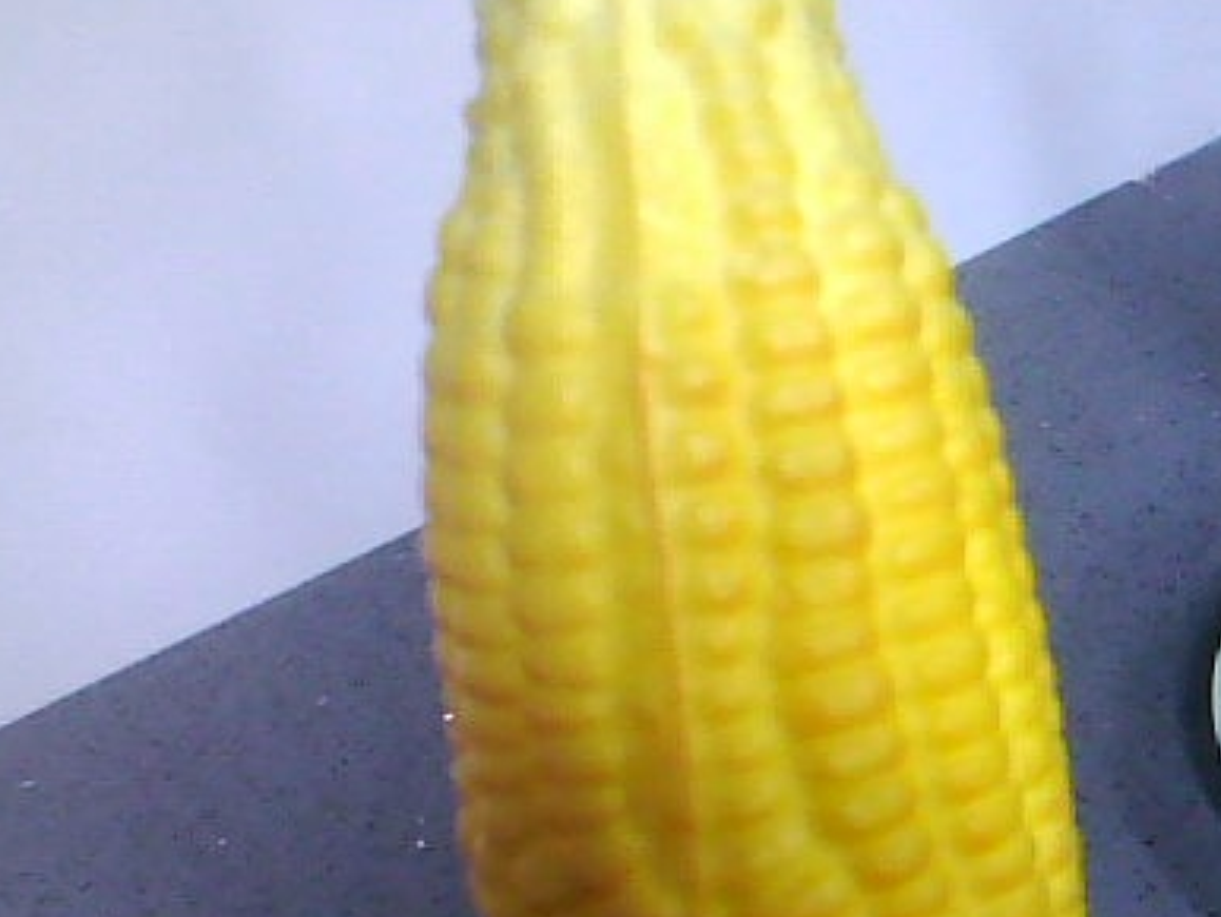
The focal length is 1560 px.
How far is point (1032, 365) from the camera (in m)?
0.684
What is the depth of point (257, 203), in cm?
55.0
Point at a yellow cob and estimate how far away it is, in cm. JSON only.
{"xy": [760, 760], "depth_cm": 9.4}
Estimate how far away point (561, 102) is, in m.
0.093
